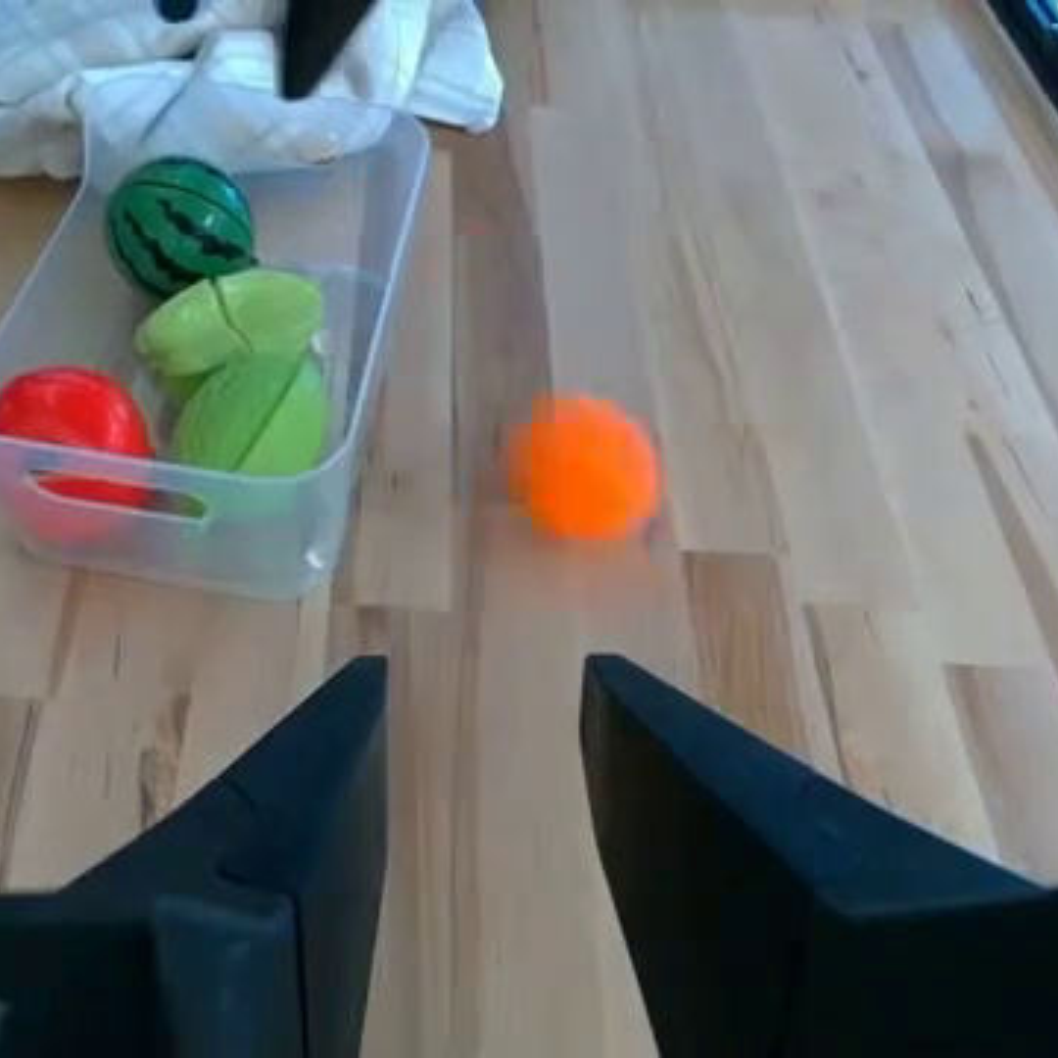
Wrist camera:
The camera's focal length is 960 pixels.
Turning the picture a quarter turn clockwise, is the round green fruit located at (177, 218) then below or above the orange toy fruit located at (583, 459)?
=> Above.
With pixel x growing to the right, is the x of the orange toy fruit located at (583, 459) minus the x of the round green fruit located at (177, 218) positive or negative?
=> Positive.
